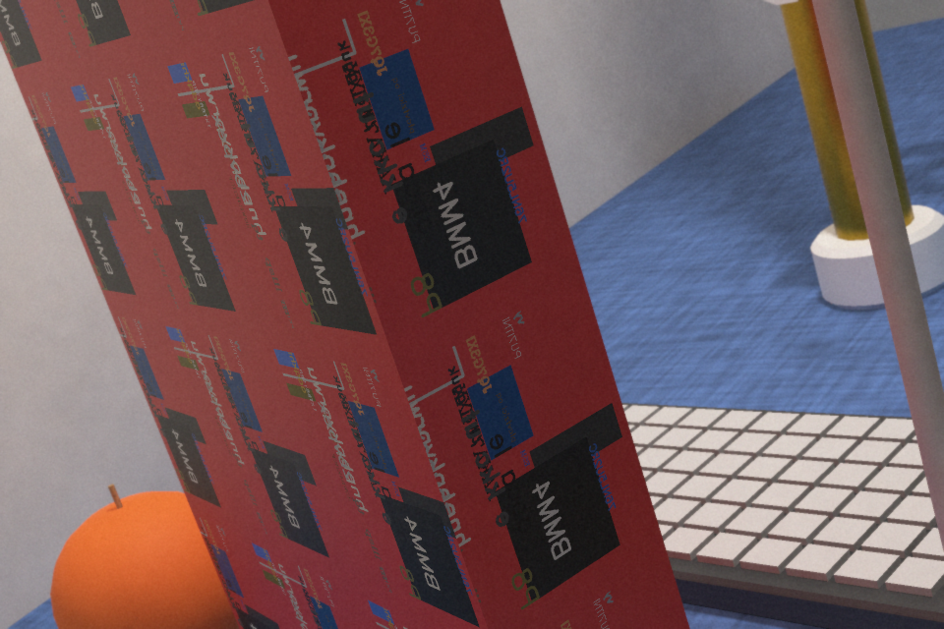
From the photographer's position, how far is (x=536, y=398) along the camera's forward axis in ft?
1.076

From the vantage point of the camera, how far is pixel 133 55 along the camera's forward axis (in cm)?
35.4

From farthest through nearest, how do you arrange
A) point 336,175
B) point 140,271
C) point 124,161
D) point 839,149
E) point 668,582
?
point 839,149 > point 140,271 > point 124,161 > point 668,582 > point 336,175

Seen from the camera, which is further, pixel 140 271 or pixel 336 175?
pixel 140 271

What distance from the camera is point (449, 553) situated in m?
0.325

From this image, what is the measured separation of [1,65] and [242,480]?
14.47 inches

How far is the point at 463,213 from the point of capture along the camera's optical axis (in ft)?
1.027

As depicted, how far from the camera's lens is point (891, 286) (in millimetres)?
376

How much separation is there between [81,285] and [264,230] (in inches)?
16.75

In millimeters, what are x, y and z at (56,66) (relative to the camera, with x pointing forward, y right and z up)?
(405, -122, 73)

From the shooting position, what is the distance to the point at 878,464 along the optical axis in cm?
52.8

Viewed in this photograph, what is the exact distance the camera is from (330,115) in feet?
0.961

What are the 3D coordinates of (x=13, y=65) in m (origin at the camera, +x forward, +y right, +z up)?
(0.438, -0.145, 0.079)

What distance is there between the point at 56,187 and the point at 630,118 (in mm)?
578

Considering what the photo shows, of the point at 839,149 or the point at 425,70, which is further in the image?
the point at 839,149

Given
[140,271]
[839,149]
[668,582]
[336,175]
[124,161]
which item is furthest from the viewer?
[839,149]

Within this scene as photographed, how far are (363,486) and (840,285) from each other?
0.441 meters

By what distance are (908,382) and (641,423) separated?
0.256 m

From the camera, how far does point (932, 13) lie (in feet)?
11.941

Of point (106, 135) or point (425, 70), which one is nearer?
point (425, 70)

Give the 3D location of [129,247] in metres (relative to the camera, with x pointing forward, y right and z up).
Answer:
(0.420, -0.104, 0.020)

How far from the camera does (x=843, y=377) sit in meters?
0.654

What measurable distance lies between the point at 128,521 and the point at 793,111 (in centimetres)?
84.3
